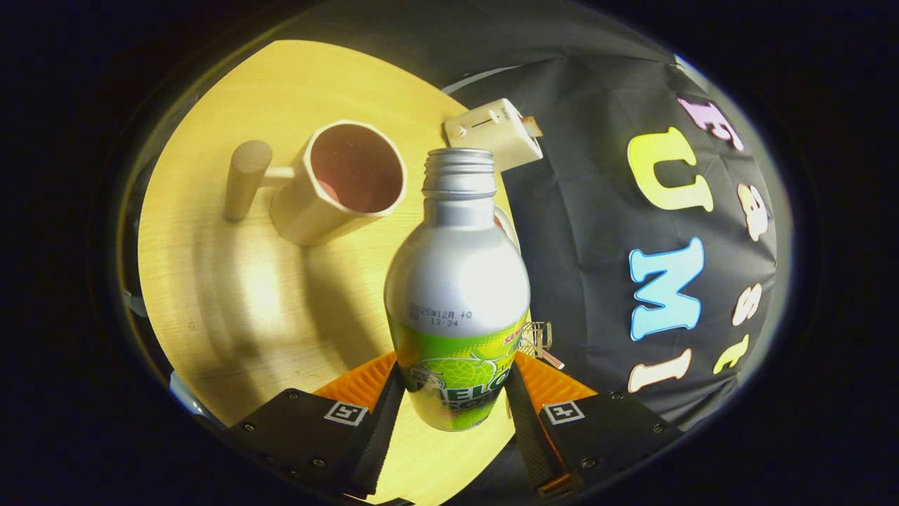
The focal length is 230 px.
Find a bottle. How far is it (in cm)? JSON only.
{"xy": [457, 287], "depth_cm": 7.8}
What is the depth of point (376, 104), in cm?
29.8
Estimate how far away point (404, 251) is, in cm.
8.9
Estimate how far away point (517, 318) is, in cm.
8.7
